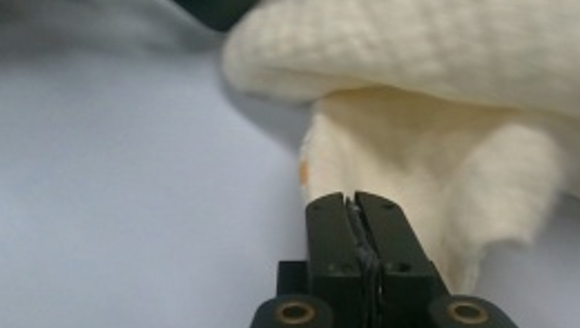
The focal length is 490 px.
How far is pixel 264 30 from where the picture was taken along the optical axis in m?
0.177

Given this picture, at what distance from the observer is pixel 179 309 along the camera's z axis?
0.140 metres

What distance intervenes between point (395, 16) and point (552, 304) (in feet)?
0.299

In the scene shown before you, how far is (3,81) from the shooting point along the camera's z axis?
0.685ft

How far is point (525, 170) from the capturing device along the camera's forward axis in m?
0.126

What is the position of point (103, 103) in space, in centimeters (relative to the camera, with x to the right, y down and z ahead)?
(-7.3, -2.3, 19.5)

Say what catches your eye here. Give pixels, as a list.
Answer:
- cloth [549,61]

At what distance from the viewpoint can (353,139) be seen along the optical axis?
0.527ft

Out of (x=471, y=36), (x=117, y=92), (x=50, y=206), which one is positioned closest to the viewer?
(x=471, y=36)

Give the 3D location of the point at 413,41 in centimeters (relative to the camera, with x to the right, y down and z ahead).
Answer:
(3.6, -3.6, 14.4)

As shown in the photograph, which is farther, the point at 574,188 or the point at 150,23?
the point at 150,23

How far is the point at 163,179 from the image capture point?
6.68 inches

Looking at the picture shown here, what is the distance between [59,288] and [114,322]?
0.023 meters

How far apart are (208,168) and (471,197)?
0.294ft

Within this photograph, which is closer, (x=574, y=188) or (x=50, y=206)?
(x=574, y=188)

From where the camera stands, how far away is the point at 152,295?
14.4 cm

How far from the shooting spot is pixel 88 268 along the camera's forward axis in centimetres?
15.2

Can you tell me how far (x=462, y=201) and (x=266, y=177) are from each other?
6.7cm
